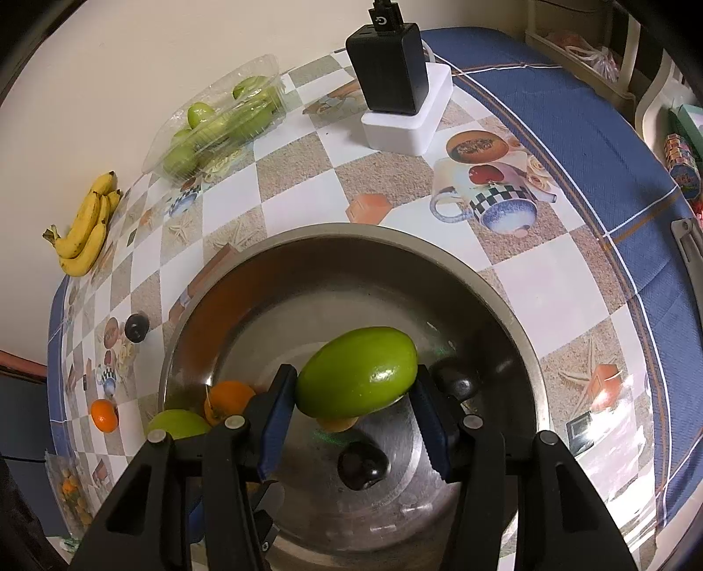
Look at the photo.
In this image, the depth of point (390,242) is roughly 13 centimeters.
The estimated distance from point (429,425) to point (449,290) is 7 centimeters.
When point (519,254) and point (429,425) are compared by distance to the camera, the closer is point (429,425).
